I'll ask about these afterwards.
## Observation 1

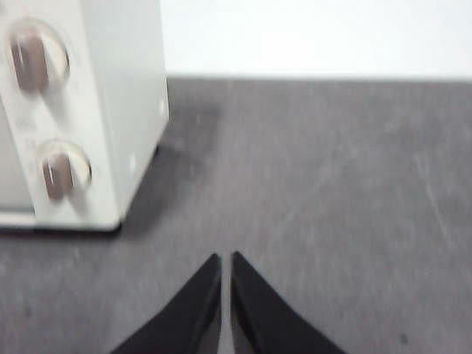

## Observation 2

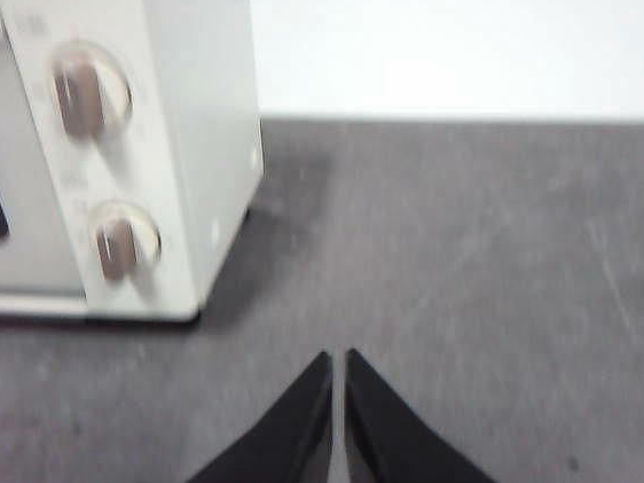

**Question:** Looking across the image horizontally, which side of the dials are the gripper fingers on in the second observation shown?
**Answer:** right

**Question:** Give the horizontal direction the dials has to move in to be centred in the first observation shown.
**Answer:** right

